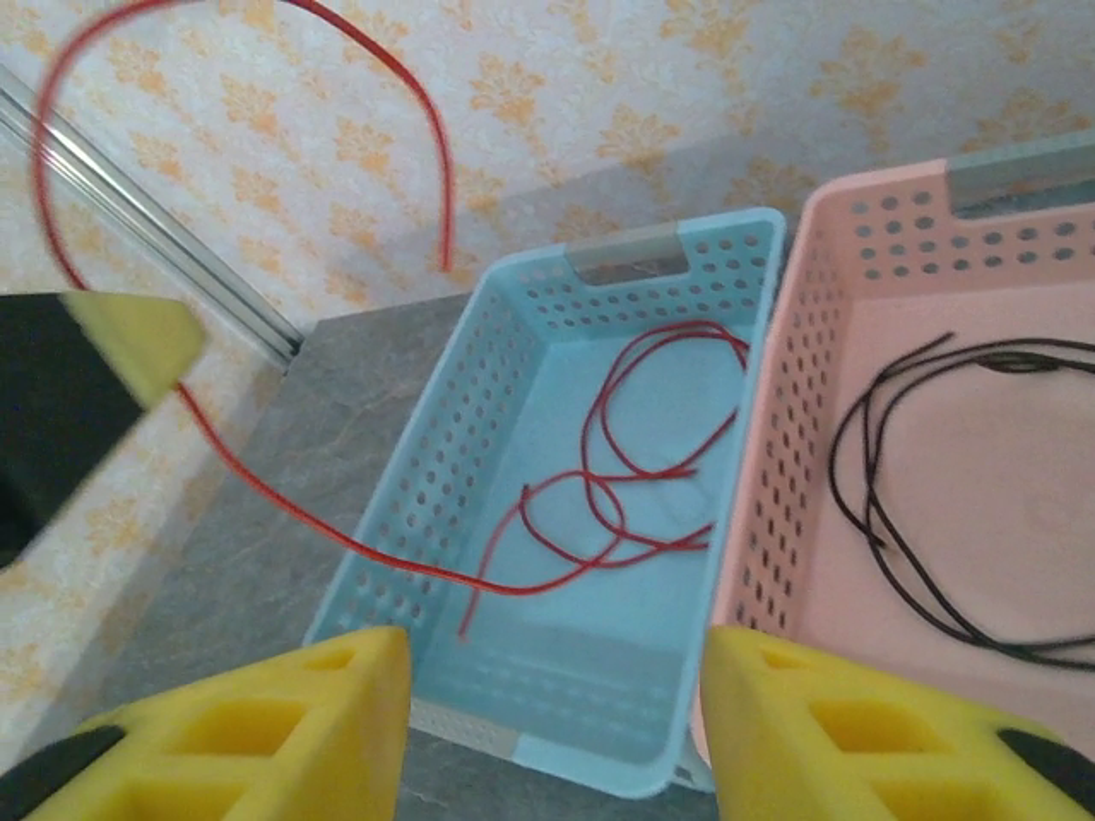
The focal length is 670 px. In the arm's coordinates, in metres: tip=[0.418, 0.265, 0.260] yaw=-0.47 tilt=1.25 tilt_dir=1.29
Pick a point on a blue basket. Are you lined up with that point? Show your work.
Blue basket: at (568, 683)
Going straight down, the gripper lands: below the picture
Gap right in the picture ≈ -0.122 m
Gap up in the picture ≈ 0.093 m
Picture right, in the arm's axes = (cos(yaw), sin(yaw)) = (cos(-0.47), sin(-0.47)) = (0.892, -0.453)
Picture up, in the arm's axes = (-sin(yaw), cos(yaw)) = (0.453, 0.892)
Move = gap right * picture right + gap up * picture up = -0.122 * (0.892, -0.453) + 0.093 * (0.453, 0.892) = (-0.067, 0.138) m
New position = tip + move = (0.418, 0.265) + (-0.067, 0.138) = (0.351, 0.403) m
Length of the move = sqrt((-0.067)^2 + 0.138^2) = 0.153 m
Lined up (within 0.02 m)? 0.153 >= 0.02, so no
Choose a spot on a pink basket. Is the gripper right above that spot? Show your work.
Pink basket: at (989, 457)
Going straight down, the gripper lands: below the picture
Gap right in the picture ≈ 0.103 m
Gap up in the picture ≈ 0.155 m
Picture right, in the arm's axes = (cos(yaw), sin(yaw)) = (cos(-0.47), sin(-0.47)) = (0.892, -0.453)
Picture up, in the arm's axes = (-sin(yaw), cos(yaw)) = (0.453, 0.892)
Move = gap right * picture right + gap up * picture up = 0.103 * (0.892, -0.453) + 0.155 * (0.453, 0.892) = (0.162, 0.092) m
New position = tip + move = (0.418, 0.265) + (0.162, 0.092) = (0.580, 0.357) m
Length of the move = sqrt(0.162^2 + 0.092^2) = 0.186 m
Lined up (within 0.02 m)? 0.186 >= 0.02, so no
